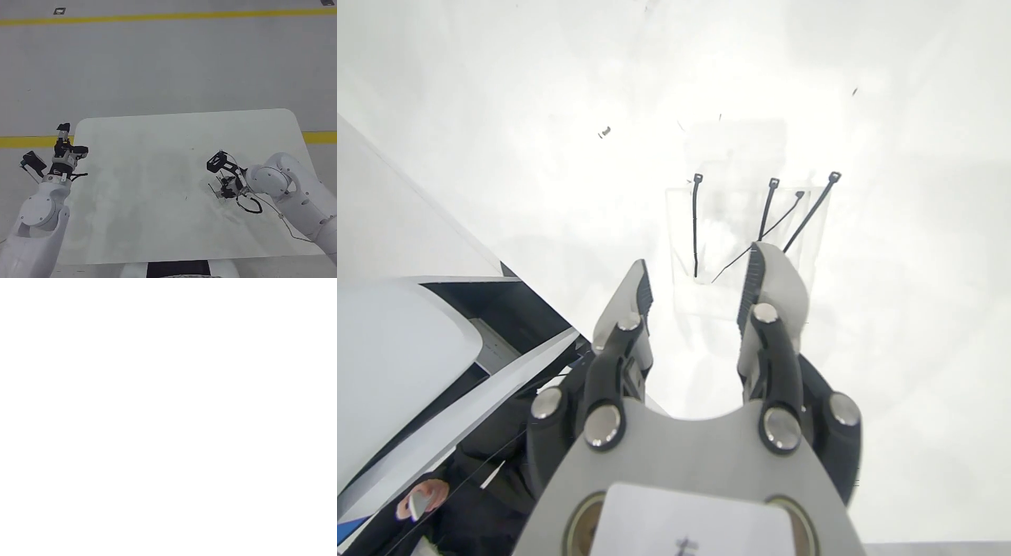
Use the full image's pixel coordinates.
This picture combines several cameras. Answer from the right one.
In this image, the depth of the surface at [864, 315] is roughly 17.9 centimetres.
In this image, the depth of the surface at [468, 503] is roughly 70.6 centimetres.
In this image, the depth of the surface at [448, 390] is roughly 28.3 centimetres.
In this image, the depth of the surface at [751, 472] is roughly 5.1 centimetres.
